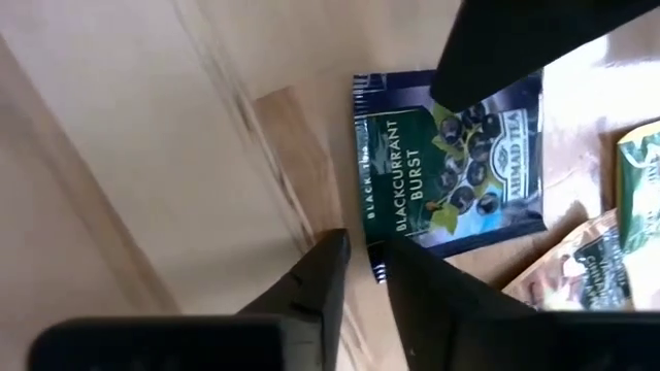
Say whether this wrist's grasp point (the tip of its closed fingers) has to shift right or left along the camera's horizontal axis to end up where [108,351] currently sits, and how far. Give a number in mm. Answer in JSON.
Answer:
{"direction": "left", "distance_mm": 35}

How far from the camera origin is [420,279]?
76mm

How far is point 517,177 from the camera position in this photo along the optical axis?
0.119 metres

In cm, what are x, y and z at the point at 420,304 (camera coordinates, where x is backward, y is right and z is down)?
(-7.5, 1.9, 2.7)

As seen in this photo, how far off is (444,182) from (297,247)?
0.053 m

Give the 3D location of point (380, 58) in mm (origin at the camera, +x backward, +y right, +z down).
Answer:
(-99, 13, -38)

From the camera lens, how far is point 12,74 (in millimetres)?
73

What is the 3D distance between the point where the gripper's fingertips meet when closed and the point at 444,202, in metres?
0.029

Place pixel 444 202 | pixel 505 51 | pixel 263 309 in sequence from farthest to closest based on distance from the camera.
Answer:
pixel 444 202 → pixel 505 51 → pixel 263 309

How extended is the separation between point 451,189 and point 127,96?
0.098 metres

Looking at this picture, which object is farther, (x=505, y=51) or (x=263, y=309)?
(x=505, y=51)

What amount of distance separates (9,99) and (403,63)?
9.9 cm

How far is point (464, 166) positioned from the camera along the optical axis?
0.112 metres

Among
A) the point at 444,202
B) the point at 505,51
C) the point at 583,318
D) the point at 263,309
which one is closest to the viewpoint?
the point at 583,318

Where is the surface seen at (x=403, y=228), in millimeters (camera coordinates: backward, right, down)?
(-109, 22, 14)

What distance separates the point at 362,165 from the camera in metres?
0.102

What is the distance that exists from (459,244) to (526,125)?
0.159 ft

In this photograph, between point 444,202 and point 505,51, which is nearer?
point 505,51

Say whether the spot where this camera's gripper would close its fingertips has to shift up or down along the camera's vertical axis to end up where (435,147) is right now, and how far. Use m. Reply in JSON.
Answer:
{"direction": "up", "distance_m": 0.031}

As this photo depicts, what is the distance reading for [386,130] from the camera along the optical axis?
4.00 inches

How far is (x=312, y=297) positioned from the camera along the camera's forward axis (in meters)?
0.064

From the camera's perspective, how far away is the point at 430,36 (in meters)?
0.103

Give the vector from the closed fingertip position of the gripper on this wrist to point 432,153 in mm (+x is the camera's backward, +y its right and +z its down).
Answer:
(2, 20, -29)

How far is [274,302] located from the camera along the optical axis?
0.202ft

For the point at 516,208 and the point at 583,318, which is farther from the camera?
the point at 516,208

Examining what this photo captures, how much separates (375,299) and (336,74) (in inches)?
2.93

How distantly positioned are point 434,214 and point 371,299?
3.6 cm
